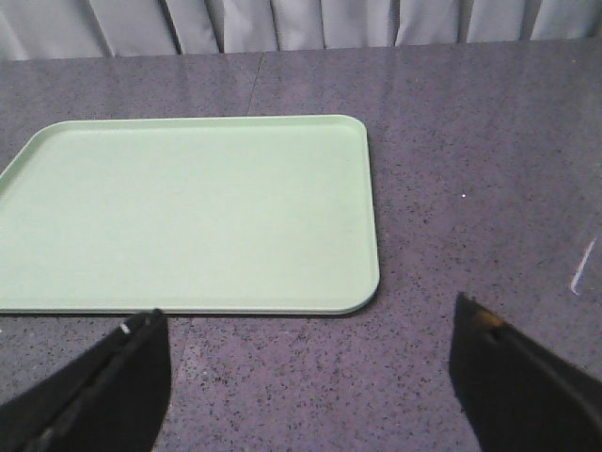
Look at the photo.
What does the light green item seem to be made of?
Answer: Plastic, by the look of it
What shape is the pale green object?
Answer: Rectangle with rounded corners
Length of the straight line joining the point at x=440, y=228 and the tray at x=187, y=207?
Answer: Close to 230 mm.
As seen in the photo, which lies farther from the camera: the point at x=54, y=392 or the point at x=440, y=228?
Answer: The point at x=440, y=228 is farther.
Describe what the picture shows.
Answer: A pale green, shallow tray with nothing in it sits on a dark speckled surface, with two blurry dark gripper fingers at the bottom of the view.
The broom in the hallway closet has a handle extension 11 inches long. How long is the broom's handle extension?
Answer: 11 inches
